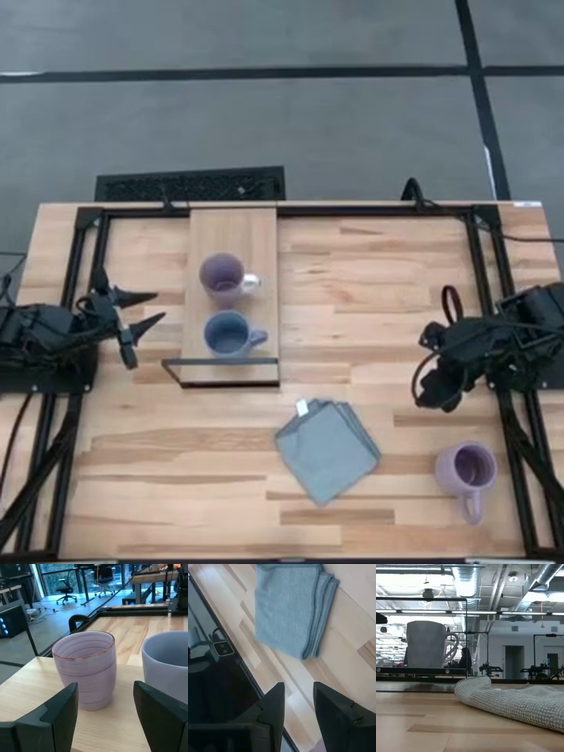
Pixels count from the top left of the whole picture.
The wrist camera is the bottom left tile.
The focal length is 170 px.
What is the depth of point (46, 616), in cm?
428.8
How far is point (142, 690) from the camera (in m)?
0.091
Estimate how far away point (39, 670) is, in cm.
39.9
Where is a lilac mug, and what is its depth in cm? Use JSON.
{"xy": [84, 668], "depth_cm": 20.5}
